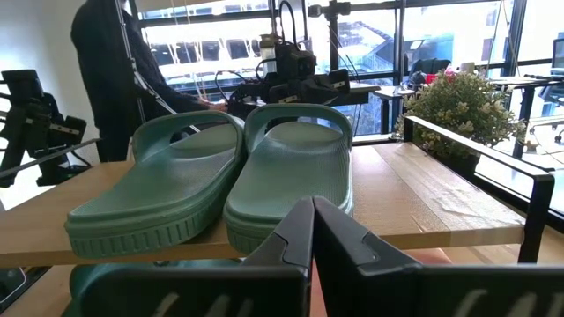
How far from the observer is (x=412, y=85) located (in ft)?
8.041

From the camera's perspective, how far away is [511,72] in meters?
3.737

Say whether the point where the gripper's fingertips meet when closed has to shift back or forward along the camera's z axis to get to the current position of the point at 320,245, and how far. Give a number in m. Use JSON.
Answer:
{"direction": "back", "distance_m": 0.022}

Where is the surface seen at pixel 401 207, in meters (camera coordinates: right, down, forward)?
(0.085, 0.036, 0.212)

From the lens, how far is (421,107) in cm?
48.2

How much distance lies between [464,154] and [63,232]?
1.823 ft

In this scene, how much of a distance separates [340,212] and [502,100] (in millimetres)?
487

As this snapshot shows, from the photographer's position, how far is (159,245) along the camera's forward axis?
0.193m

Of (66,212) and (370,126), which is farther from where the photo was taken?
(370,126)

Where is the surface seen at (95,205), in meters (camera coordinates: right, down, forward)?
(-0.144, 0.035, 0.212)

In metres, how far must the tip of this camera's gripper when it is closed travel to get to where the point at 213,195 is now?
0.135

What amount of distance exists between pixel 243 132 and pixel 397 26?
3877 millimetres

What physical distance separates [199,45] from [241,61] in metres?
0.524

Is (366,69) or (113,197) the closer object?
(113,197)

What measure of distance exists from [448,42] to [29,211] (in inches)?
170.17

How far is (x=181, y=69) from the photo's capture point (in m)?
3.341

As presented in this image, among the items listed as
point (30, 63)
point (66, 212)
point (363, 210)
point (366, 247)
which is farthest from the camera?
point (30, 63)

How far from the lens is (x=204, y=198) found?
21.5 centimetres

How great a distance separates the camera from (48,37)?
9.296 feet

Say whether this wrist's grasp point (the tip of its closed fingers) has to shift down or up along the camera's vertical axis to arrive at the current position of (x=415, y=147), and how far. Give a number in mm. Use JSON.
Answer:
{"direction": "up", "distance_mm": 32}

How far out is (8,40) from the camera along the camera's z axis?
8.373ft

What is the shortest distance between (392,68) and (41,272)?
3909 millimetres

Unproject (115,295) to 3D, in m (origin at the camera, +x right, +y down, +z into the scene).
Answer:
(-0.021, 0.017, 0.035)

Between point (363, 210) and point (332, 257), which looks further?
point (363, 210)

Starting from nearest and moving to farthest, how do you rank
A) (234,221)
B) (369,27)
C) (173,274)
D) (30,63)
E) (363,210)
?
1. (173,274)
2. (234,221)
3. (363,210)
4. (30,63)
5. (369,27)

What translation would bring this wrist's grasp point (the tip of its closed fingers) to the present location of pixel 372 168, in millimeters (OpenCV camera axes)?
(73, -9, 173)

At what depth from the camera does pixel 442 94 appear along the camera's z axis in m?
0.456
